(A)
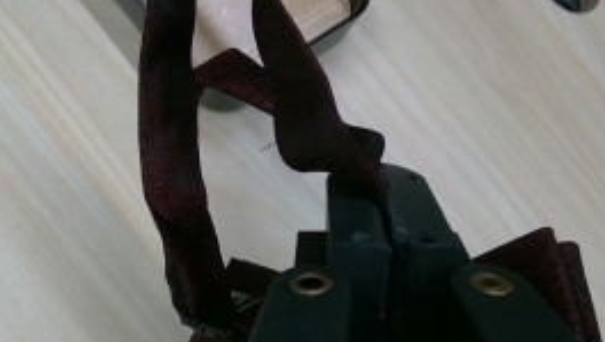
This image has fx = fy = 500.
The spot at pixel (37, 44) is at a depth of 22.6 cm.
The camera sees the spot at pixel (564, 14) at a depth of 30.5 cm.
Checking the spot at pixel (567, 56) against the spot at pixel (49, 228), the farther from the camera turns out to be the spot at pixel (567, 56).
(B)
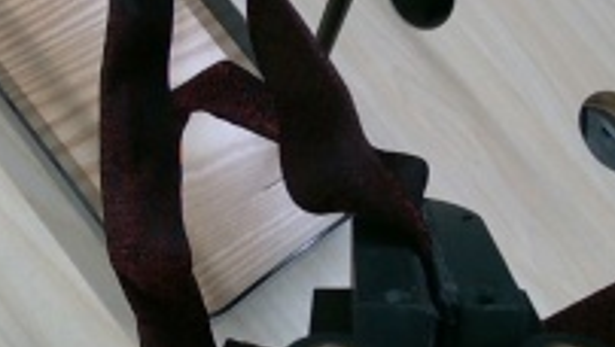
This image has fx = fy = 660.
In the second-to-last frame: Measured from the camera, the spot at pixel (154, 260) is 21.7 cm away.
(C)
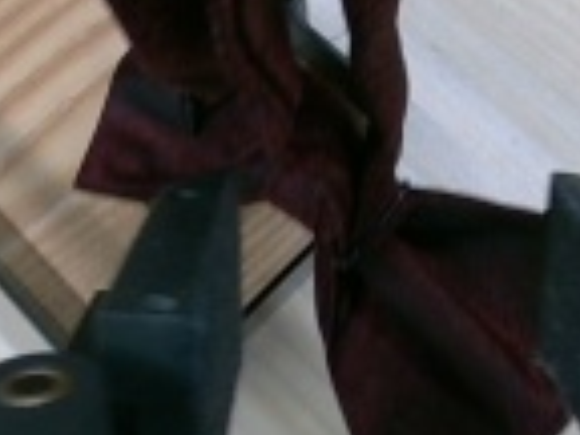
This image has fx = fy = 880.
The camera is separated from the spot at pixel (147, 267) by 8.1 cm.
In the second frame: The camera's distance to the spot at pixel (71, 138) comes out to 26.9 cm.
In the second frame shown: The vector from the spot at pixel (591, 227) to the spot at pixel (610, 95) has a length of 8.4 cm.
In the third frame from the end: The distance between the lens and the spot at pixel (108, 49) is 23.3 cm.
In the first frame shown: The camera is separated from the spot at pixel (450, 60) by 27.6 cm.
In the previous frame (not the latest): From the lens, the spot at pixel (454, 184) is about 31.1 cm away.
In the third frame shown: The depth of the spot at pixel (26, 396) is 7.0 cm.
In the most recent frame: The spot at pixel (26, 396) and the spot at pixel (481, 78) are 19.9 cm apart.
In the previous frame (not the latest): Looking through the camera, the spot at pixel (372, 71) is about 32.4 cm away.
